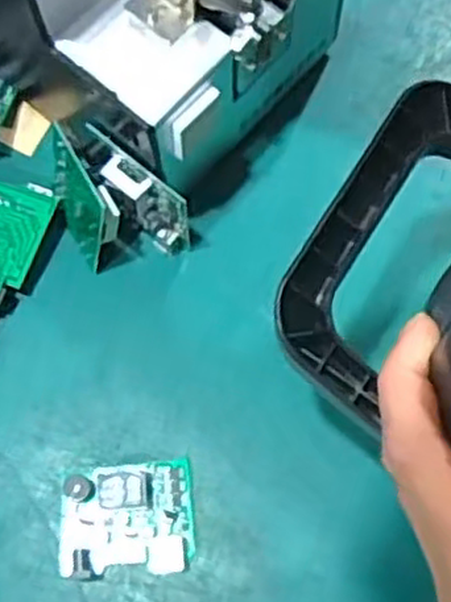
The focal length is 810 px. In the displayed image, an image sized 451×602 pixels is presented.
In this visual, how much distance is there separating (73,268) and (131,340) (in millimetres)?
45

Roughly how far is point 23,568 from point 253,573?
100mm

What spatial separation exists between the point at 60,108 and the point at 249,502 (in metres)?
0.211

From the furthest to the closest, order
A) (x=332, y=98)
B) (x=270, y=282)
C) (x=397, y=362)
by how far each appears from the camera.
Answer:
(x=332, y=98) → (x=270, y=282) → (x=397, y=362)

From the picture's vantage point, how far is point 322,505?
0.347 metres

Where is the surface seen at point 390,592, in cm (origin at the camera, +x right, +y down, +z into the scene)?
(7.1, 12.5, 33.6)

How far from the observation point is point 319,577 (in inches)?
13.31

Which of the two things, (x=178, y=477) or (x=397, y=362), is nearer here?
(x=397, y=362)

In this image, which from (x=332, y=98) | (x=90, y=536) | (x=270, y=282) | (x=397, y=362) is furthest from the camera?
(x=332, y=98)

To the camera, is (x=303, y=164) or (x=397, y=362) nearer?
(x=397, y=362)

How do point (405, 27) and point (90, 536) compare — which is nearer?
point (90, 536)

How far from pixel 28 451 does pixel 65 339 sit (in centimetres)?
5.4

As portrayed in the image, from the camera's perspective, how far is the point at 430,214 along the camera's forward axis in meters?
0.385

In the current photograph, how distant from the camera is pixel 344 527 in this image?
0.345 metres

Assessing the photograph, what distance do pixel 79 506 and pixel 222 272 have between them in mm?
124

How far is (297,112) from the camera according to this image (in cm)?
41.5

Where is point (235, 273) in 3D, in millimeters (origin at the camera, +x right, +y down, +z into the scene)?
(5, -12, 379)

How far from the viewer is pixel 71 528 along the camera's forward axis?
1.111ft

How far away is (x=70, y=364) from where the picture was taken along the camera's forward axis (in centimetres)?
36.9

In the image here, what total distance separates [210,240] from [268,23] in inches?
3.86

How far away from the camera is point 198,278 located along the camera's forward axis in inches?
14.94

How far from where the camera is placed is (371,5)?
1.421 ft

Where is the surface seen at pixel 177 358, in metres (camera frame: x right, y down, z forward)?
(-0.022, 0.027, 0.367)
